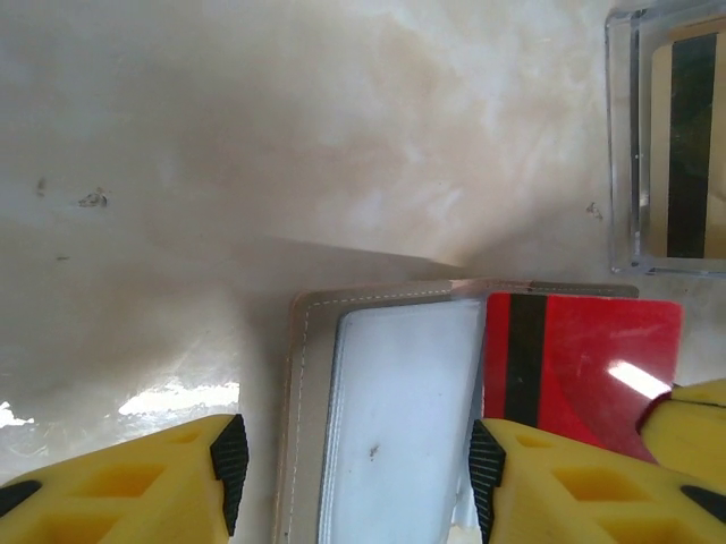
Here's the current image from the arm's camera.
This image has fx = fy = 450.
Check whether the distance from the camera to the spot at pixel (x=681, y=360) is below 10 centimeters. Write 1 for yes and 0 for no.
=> 0
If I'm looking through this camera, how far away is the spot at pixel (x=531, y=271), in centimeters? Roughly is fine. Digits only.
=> 17
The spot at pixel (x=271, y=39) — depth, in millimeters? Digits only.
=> 108
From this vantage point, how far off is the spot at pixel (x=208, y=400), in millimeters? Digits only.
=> 119
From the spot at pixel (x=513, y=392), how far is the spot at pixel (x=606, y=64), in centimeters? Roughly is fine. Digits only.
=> 13
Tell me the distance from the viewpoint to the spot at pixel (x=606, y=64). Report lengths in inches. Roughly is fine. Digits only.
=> 7
